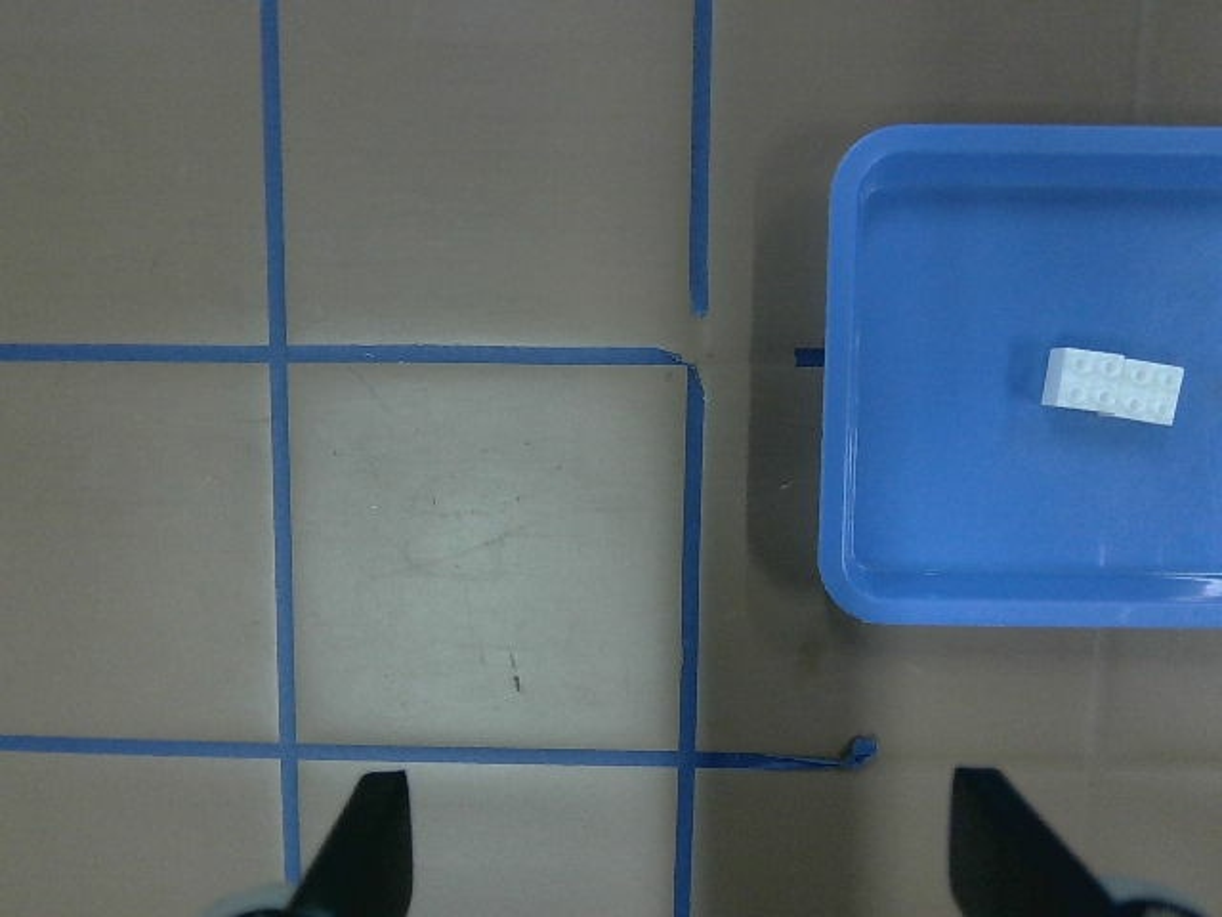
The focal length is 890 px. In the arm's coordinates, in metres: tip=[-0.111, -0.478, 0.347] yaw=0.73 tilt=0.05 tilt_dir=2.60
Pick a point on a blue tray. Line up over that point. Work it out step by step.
Blue tray: pixel (995, 247)
Spot straight below the gripper: (652, 521)
Gap right in the image ≈ 0.196 m
Gap up in the image ≈ 0.151 m
Image right, in the arm's axes = (cos(yaw), sin(yaw)) = (cos(0.73), sin(0.73)) = (0.745, 0.667)
Image up, in the arm's axes = (-sin(yaw), cos(yaw)) = (-0.667, 0.745)
Move = gap right * image right + gap up * image up = 0.196 * (0.745, 0.667) + 0.151 * (-0.667, 0.745) = (0.045, 0.243) m
Goal = tip + move = (-0.111, -0.478) + (0.045, 0.243) = (-0.066, -0.235) m
Length of the move = sqrt(0.045^2 + 0.243^2) = 0.247 m
Lined up to begin with (within 0.02 m)? 0.247 >= 0.02, so no
